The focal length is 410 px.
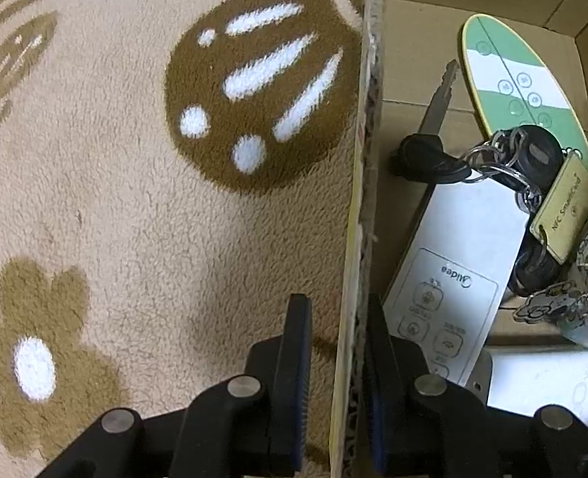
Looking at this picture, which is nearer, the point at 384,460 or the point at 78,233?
the point at 384,460

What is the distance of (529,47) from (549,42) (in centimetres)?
3.1

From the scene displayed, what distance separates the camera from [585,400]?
138 mm

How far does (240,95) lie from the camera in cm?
20.1

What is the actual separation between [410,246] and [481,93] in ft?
0.285

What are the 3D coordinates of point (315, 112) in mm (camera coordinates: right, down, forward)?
(10, -62, 195)

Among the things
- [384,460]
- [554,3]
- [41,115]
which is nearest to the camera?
[384,460]

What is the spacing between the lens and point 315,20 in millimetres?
204

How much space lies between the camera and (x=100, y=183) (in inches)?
7.95

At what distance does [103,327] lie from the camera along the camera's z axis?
18.9cm

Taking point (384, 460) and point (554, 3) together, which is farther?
point (554, 3)

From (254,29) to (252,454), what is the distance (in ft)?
0.682

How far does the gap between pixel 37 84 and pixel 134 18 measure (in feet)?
0.262

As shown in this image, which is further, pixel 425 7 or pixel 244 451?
pixel 425 7

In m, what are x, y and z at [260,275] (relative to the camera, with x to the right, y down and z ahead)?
(-0.015, 0.017, 0.185)

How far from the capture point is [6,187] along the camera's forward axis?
0.210m

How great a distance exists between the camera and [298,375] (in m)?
0.087

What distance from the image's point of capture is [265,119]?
197 mm

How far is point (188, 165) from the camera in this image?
7.78 inches

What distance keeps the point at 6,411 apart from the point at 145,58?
226 millimetres

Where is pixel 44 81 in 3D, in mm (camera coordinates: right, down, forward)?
(-168, -98, 221)

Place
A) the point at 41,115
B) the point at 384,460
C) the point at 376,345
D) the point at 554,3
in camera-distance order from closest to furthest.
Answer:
the point at 384,460, the point at 376,345, the point at 554,3, the point at 41,115

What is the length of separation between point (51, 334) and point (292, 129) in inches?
6.61
